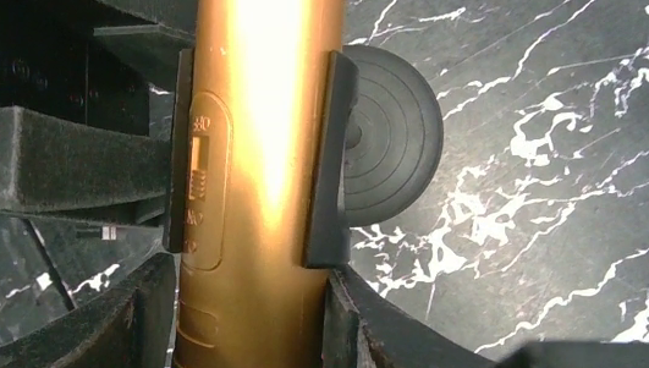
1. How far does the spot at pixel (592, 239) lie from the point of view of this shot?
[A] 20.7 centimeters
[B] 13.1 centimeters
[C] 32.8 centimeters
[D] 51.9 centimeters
[C] 32.8 centimeters
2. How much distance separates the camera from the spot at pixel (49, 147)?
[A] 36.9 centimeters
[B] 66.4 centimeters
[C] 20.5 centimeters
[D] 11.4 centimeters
[D] 11.4 centimeters
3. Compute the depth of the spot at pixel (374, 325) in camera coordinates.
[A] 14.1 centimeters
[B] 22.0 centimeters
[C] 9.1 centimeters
[C] 9.1 centimeters
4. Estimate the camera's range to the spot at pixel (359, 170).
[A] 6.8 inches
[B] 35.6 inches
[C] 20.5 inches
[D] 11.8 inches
[D] 11.8 inches
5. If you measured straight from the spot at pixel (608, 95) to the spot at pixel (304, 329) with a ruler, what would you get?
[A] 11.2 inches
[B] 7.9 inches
[A] 11.2 inches
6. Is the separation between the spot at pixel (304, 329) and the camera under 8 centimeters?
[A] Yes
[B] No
[B] No
